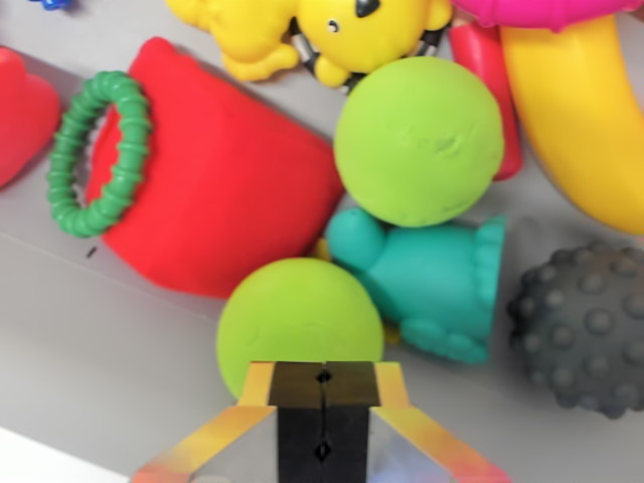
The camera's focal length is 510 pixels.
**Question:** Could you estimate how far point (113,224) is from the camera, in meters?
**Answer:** 0.188 m or so.

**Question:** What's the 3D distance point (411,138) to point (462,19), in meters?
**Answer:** Around 0.061 m.

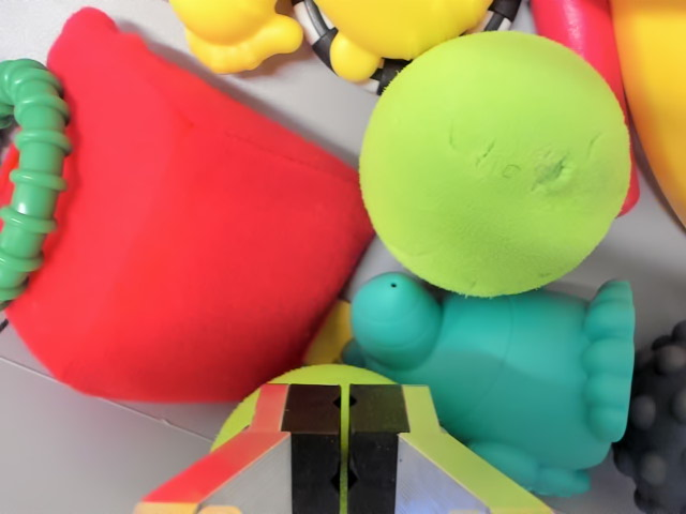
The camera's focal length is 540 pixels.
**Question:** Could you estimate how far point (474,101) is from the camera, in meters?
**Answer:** 0.108 m or so.

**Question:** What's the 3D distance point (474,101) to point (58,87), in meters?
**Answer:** Around 0.089 m.

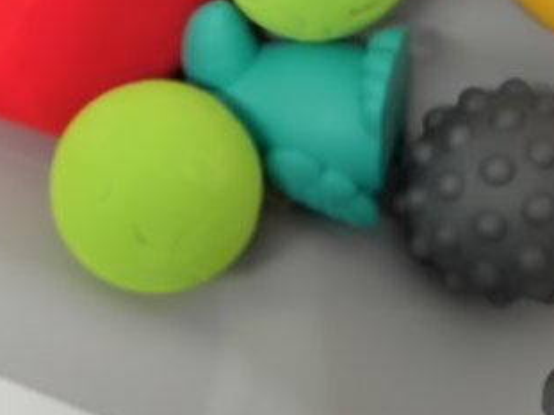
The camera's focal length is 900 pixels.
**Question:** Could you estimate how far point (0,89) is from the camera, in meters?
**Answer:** 0.250 m or so.

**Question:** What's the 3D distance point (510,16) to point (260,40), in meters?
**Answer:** Around 0.080 m.

